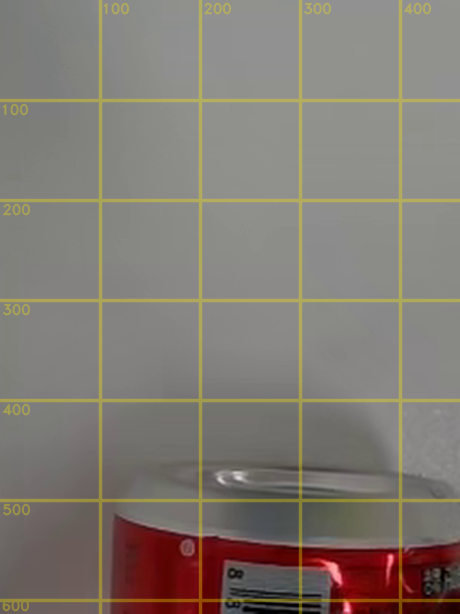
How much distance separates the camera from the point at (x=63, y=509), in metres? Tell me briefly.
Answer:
I'd say 0.147 meters.
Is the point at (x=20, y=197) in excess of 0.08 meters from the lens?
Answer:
Yes.
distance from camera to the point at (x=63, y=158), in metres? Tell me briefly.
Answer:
Around 0.157 meters.
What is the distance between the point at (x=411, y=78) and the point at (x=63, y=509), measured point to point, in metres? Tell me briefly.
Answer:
Approximately 0.100 meters.
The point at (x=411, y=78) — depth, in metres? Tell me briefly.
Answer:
0.160 meters or so.
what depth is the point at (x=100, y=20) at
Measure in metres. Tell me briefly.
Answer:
Depth: 0.160 meters.
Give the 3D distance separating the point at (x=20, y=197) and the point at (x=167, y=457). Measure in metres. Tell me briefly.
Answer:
About 0.053 meters, straight-line.
